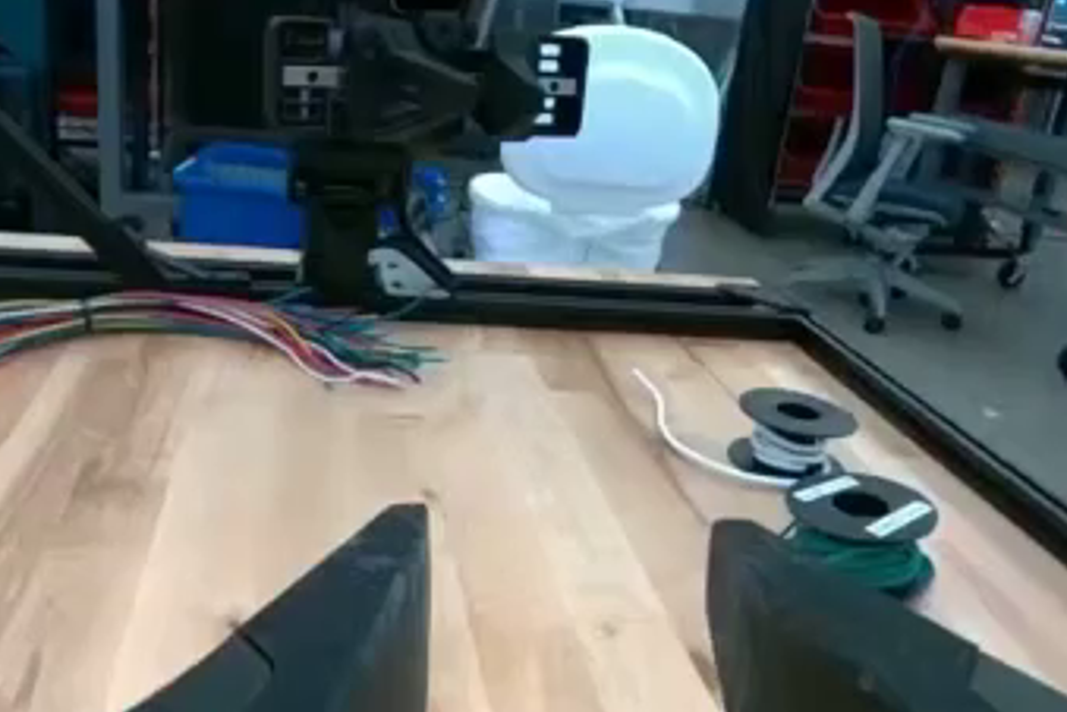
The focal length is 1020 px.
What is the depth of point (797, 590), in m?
0.085
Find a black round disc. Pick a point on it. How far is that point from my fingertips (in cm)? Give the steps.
Where the fingertips would meet: pixel (580, 554), depth ≈ 10.9 cm
Black round disc: pixel (841, 505), depth ≈ 47.7 cm
Ahead = object depth − fingertip depth = 47.7 − 10.9 = 36.8 cm
Right of the fingertips ≈ 15.8 cm
Down from the fingertips ≈ 4.0 cm
Total distance = √(ahead² + right² + down²) = √(36.8² + 15.8² + 4.0²) = 40.2 cm
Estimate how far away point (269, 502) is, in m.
0.495
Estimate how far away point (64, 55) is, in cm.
257.8
